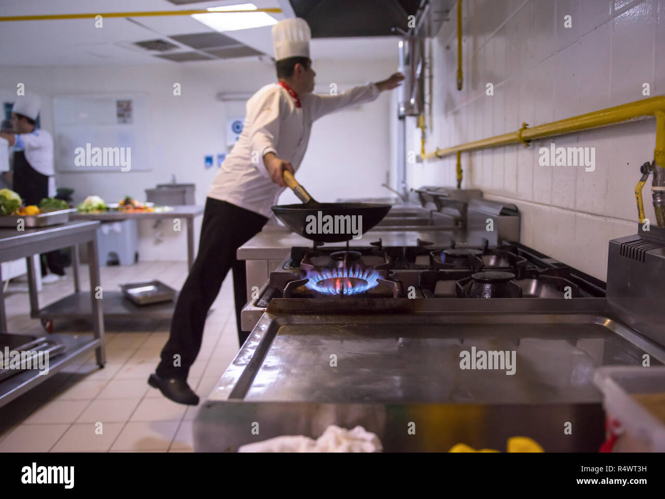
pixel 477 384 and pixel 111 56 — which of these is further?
pixel 111 56

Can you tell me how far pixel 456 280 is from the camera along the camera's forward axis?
1.06 meters

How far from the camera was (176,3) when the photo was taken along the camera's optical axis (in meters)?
3.65

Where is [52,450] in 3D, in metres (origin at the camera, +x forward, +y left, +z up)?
(1.77, 0.97, -0.70)

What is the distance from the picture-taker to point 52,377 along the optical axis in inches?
100

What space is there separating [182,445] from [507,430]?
1629 millimetres

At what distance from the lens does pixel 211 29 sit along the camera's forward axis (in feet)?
14.0

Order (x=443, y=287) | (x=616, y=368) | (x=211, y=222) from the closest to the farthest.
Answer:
(x=616, y=368) → (x=443, y=287) → (x=211, y=222)

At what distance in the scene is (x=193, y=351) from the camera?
2139 millimetres

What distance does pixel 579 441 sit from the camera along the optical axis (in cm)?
47

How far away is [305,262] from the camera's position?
4.00ft

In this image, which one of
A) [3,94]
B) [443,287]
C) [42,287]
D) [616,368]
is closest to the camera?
[616,368]

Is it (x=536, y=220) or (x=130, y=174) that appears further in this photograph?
(x=130, y=174)

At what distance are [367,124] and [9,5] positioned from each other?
3.55 meters

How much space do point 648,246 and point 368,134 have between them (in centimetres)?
537

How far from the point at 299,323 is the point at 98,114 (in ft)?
19.5

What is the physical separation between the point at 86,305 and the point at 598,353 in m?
3.30

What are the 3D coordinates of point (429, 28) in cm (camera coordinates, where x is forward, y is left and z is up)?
(277, -52, 119)

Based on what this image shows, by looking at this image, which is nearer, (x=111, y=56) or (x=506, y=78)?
(x=506, y=78)

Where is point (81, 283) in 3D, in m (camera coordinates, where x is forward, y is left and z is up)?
(4.87, 2.39, -0.32)

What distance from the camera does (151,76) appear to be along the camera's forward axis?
19.3 ft

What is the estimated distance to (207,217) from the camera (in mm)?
2134

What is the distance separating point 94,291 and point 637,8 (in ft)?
8.21
